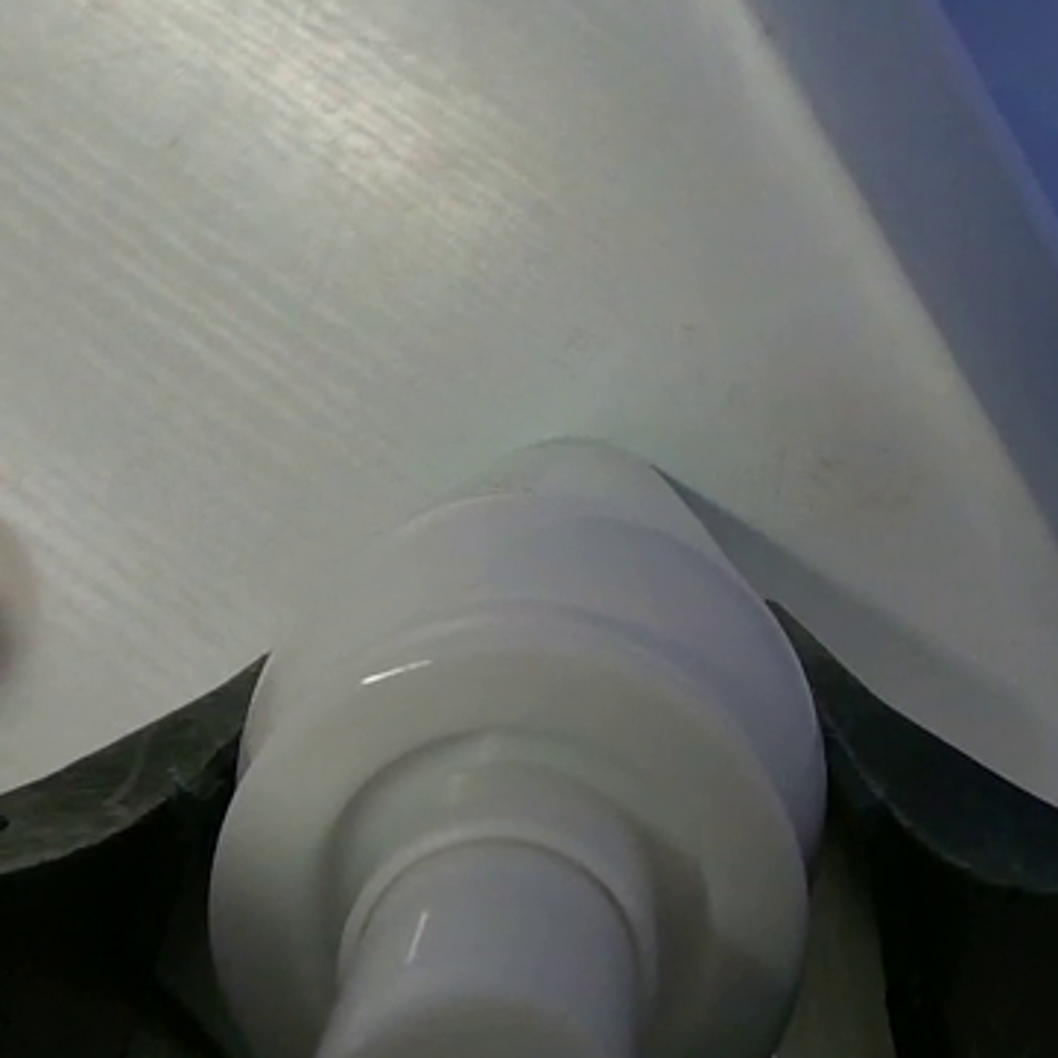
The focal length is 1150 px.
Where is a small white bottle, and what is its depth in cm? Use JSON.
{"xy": [524, 825], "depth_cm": 7.1}
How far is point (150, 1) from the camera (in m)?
0.192
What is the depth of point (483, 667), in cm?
7.6
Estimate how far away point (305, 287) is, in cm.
19.7
